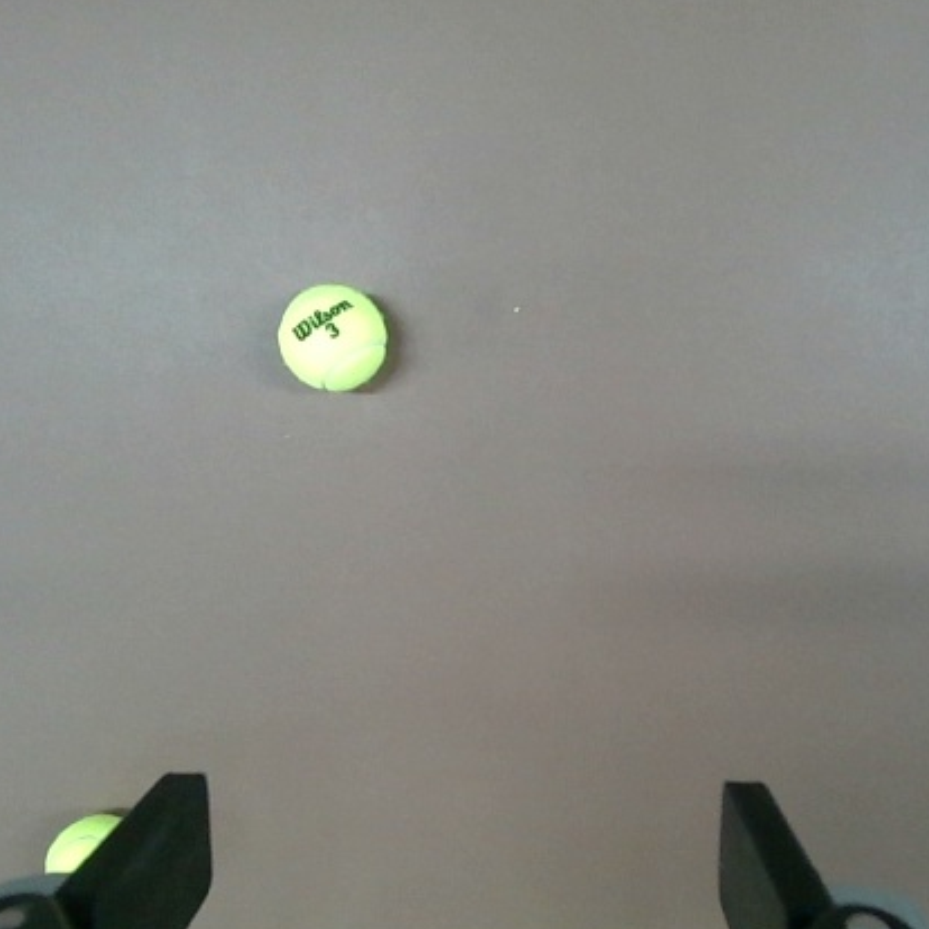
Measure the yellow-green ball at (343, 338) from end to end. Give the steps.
True span ~ 6.8 cm
Edge pixels: (279, 338), (387, 338)
Span in pixels = 387 - 279 = 108 px
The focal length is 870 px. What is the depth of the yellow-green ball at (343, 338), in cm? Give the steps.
Distance from the camera = focal length * true span / span in pixels = 870 * 6.8 / 108 = 54.8 cm
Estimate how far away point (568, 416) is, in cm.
61.2
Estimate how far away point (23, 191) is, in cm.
58.5
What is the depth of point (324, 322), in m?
0.546
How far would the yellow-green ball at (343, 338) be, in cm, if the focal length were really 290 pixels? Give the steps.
Distance from the camera = focal length * true span / span in pixels = 290 * 6.8 / 108 = 18.3 cm
